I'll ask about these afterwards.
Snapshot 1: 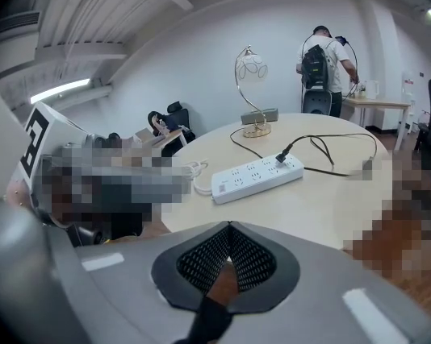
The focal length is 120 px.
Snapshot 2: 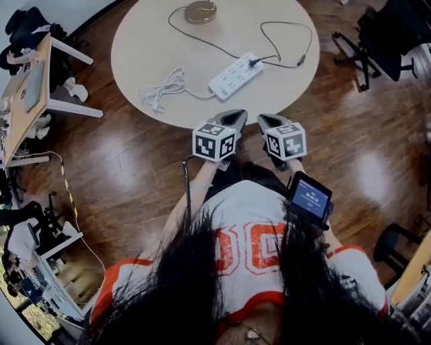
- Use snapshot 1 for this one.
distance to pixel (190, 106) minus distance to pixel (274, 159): 5.7 feet
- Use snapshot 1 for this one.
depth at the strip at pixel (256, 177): 0.8 feet
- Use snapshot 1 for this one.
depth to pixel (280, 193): 0.8 feet
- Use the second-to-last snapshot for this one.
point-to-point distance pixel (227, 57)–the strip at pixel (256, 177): 6.9 feet
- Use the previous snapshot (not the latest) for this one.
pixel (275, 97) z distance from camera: 5.1 feet
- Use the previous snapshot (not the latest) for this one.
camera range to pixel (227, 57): 4.6 feet
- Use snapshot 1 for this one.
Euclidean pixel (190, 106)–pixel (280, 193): 7.4 feet
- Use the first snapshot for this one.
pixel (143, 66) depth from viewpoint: 5.8 feet
